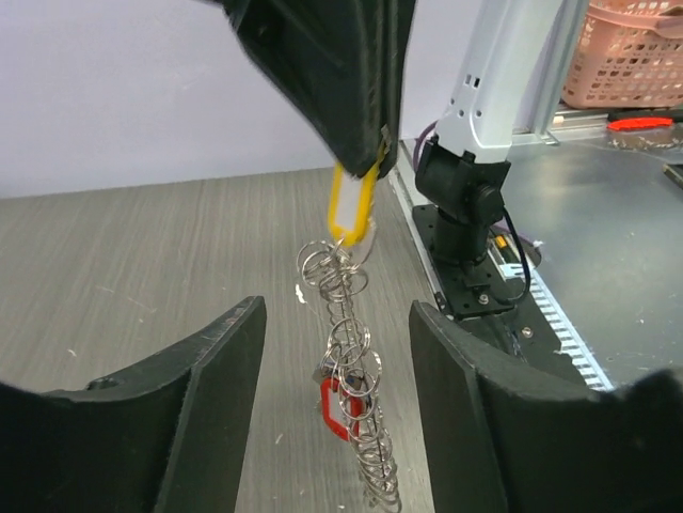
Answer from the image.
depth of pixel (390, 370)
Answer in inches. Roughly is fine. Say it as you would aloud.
sixteen inches

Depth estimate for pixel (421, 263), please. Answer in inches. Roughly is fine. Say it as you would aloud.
twenty inches

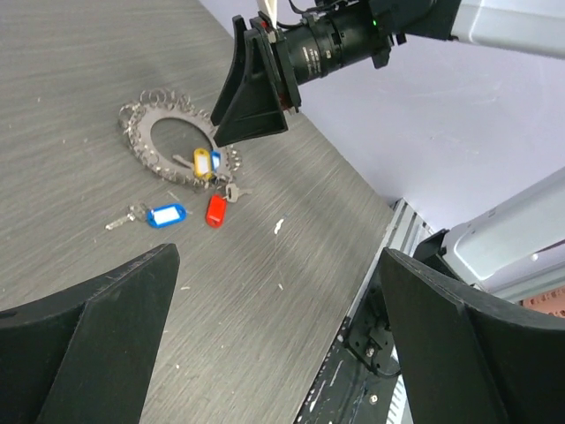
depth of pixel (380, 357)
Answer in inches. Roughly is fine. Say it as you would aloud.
eighteen inches

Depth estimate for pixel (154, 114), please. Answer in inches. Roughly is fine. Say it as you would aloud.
eighteen inches

